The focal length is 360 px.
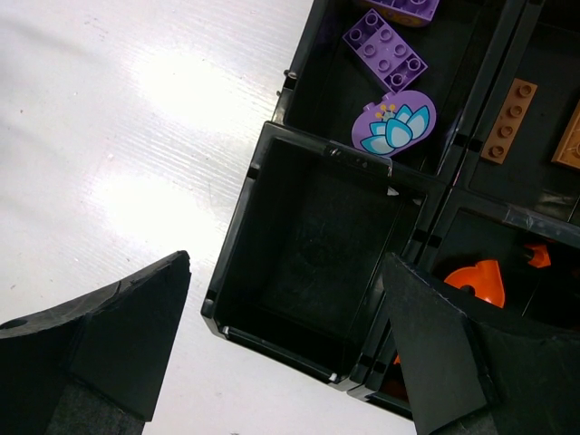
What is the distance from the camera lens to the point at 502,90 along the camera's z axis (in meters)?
0.208

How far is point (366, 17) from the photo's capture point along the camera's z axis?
26.9cm

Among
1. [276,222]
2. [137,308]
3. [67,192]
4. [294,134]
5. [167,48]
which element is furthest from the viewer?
[67,192]

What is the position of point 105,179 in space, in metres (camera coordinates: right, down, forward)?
(-0.185, -0.034, 0.341)

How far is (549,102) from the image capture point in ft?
0.891

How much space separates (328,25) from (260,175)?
0.113m

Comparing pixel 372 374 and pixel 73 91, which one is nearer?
pixel 372 374

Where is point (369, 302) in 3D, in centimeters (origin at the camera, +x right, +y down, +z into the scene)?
(6.0, 7.2, 29.5)

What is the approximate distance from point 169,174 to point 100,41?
144 mm

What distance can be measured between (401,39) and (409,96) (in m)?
0.048

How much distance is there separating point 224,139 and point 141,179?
0.090m

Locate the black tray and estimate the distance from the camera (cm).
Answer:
[317,254], 31.0 cm

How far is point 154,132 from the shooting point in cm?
33.0

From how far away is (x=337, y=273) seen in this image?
30.7 cm

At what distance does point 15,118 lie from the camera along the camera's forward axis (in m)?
0.353

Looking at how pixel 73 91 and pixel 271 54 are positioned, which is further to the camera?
pixel 73 91

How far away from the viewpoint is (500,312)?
3.28 inches

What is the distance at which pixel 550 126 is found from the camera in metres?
0.272
